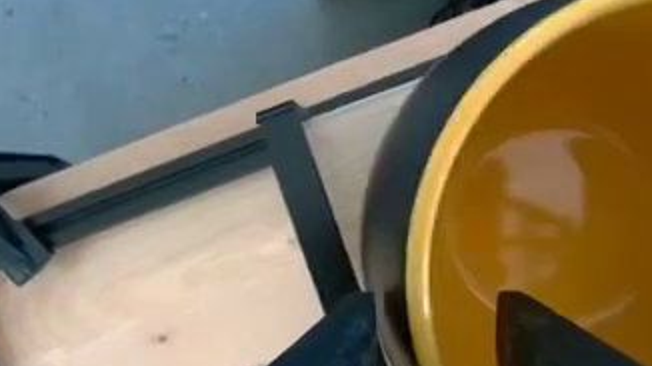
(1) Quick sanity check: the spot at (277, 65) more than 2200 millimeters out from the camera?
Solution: nope
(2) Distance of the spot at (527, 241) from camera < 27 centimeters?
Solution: yep
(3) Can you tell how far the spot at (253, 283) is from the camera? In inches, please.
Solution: 13.9 inches
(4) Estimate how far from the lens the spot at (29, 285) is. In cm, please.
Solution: 36.5 centimeters
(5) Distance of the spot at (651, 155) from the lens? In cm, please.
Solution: 14.6 centimeters
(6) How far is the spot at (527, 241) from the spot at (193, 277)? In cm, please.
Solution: 23.7 centimeters
